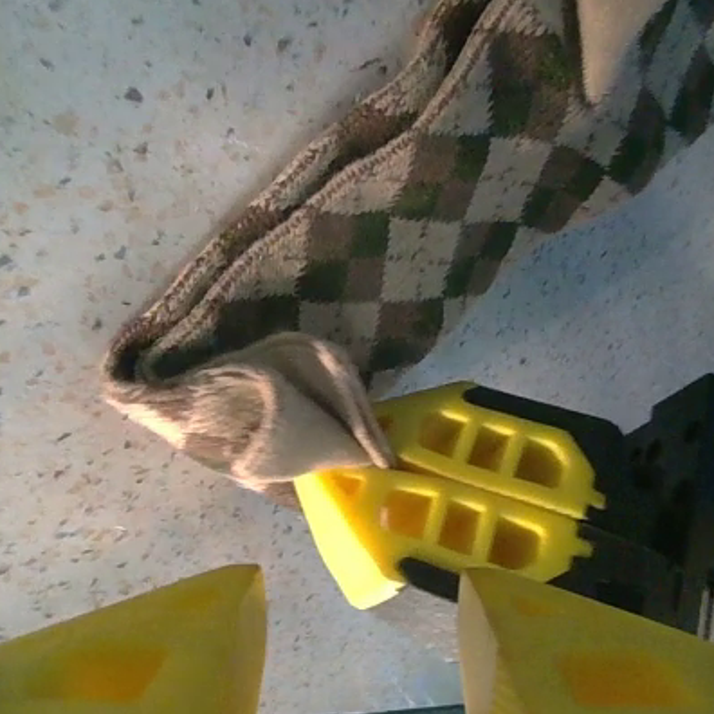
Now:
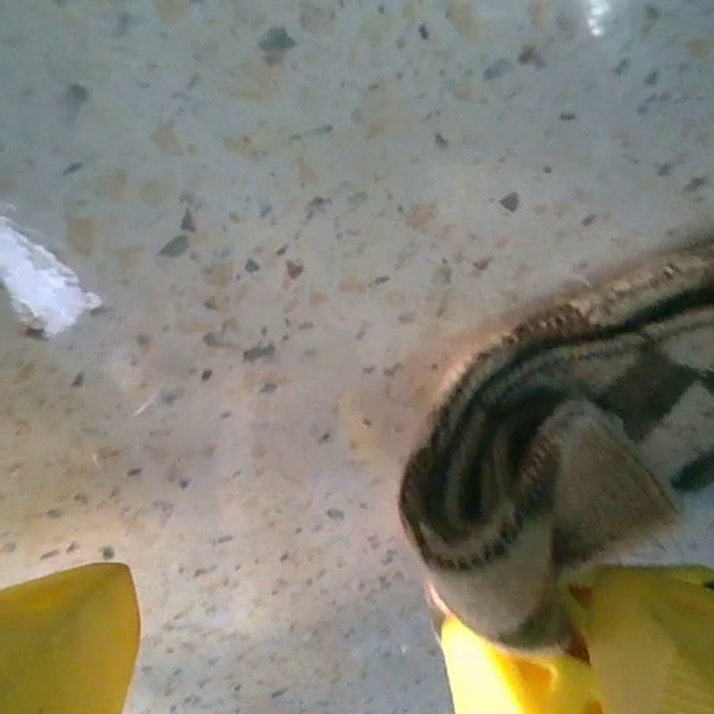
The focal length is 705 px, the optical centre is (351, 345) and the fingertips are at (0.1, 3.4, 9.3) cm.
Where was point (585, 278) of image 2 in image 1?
[239, 141]
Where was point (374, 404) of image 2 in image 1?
[123, 286]
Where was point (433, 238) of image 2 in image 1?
[88, 138]
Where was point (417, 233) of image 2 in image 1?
[71, 137]
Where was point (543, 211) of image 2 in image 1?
[166, 96]
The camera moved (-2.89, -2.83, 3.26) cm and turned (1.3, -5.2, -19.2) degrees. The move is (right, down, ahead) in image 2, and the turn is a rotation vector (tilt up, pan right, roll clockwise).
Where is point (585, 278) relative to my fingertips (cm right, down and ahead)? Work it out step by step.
In image 1: (239, 141)
Lens distortion: small
With the camera's turn undone = (239, 141) rotated by (-1.3, 5.2, 19.2) degrees = (373, 145)
Parallax in x = 373 − 585 = -212 px
Pixels from centre = 373 − 351 = 22 px
Depth = (focal length × move right − pixels from centre × move ahead) / parallax = (705 × (-2.89) − 22 × 3.26) / (-212) = (-2037.45 − 71.72) / (-212) = -2109.17 / (-212) = 9.9 cm
Right of the camera = (x − centre x) × depth / focal length = (585 − 351) × 9.9 / 705 = 3.3 cm
Down from the camera = (y − centre y) × depth / focal length = (278 − 345) × 9.9 / 705 = -0.9 cm
From the fingertips = (right, down, depth) − fingertips = (3.3, -0.9, 9.9) − (0.1, 3.4, 9.3) = (3.2, -4.3, 0.6) cm
Between the fingers? no
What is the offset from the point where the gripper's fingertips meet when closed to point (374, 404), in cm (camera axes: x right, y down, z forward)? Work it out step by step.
In image 1: (123, 286)
Lens distortion: small
With the camera's turn undone = (123, 286) rotated by (-1.3, 5.2, 19.2) degrees = (220, 244)
Parallax in y = 244 − 404 = -160 px
Pixels from centre = 244 − 345 = -101 px
Depth = (focal length × move down − pixels from centre × move ahead) / parallax = (705 × (-2.83) − (-101) × 3.26) / (-160) = (-1995.15 − (-329.26)) / (-160) = -1665.89 / (-160) = 10.4 cm
Right of the camera = (x − centre x) × depth / focal length = (374 − 351) × 10.4 / 705 = 0.3 cm
Down from the camera = (y − centre y) × depth / focal length = (404 − 345) × 10.4 / 705 = 0.9 cm
From the fingertips = (right, down, depth) − fingertips = (0.3, 0.9, 10.4) − (0.1, 3.4, 9.3) = (0.2, -2.5, 1.1) cm
Between the fingers? no
